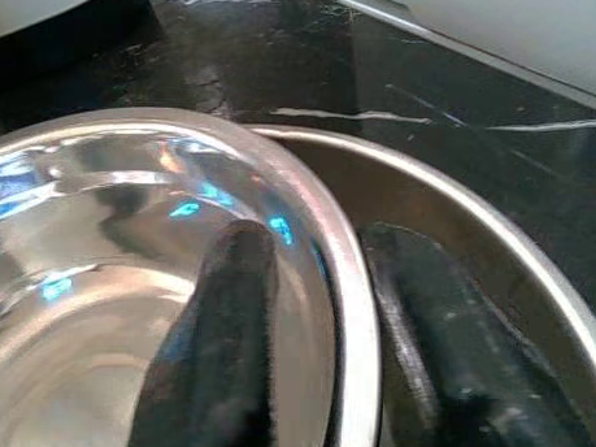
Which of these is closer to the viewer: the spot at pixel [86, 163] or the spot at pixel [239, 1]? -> spot at pixel [86, 163]
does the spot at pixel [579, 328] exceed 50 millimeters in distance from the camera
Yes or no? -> Yes
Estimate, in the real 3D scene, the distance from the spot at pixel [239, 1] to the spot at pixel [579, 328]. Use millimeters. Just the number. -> 282
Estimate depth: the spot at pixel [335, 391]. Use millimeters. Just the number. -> 73
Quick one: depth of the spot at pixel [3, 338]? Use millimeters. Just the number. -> 142
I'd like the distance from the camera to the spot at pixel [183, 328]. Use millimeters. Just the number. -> 68
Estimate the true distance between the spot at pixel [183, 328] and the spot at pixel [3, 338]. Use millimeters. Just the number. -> 103
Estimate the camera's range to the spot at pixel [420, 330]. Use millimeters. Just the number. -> 70
